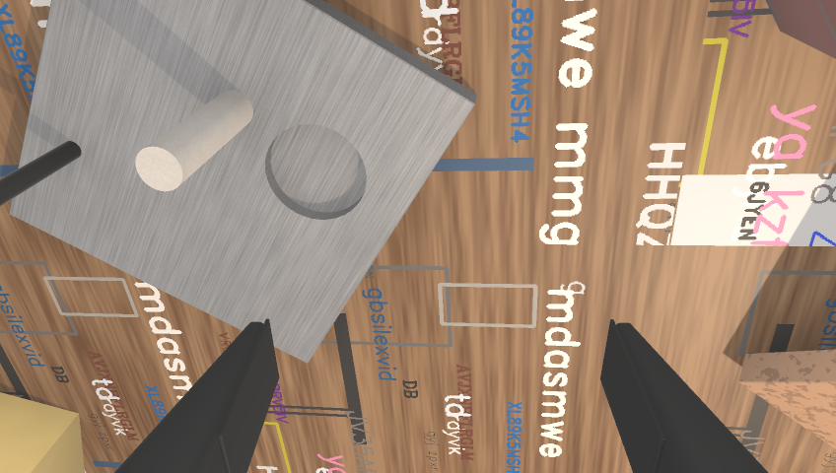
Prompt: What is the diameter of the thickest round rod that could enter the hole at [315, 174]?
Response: 4.1 cm

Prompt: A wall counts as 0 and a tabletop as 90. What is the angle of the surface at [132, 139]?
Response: 90 deg

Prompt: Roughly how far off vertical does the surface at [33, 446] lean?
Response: 0 deg

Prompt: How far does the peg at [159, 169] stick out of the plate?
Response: 5.8 cm

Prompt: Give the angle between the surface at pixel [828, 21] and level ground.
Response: 90 deg

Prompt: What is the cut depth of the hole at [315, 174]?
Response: 0.7 cm

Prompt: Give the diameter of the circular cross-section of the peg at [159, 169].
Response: 1.5 cm

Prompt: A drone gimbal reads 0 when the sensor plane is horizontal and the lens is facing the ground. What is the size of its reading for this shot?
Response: 31 deg

